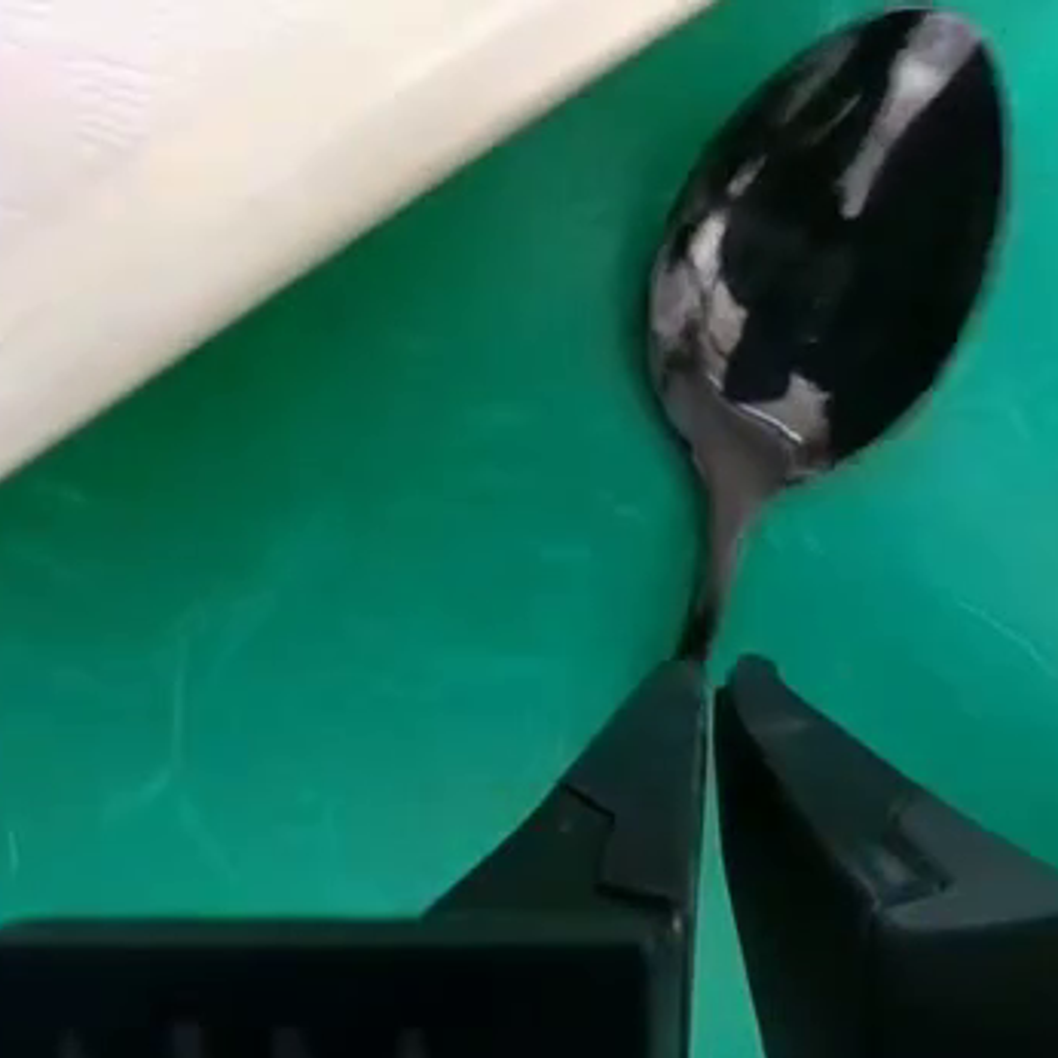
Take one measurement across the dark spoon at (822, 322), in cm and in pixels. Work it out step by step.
Real size ≈ 3.4 cm
Edges: (679, 190), (912, 406)
Size in the image = √((912 - 679)² + (406 - 190)²) = 318 px
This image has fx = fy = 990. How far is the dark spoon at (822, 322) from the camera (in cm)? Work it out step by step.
Distance from the camera = focal length · real size / size in the image = 990 · 3.4 / 318 = 10.6 cm
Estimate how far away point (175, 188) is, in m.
0.101
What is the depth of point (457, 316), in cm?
10.9
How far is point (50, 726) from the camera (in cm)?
11.3
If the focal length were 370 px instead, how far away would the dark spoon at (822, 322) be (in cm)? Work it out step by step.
Distance from the camera = focal length · real size / size in the image = 370 · 3.4 / 318 = 4.0 cm
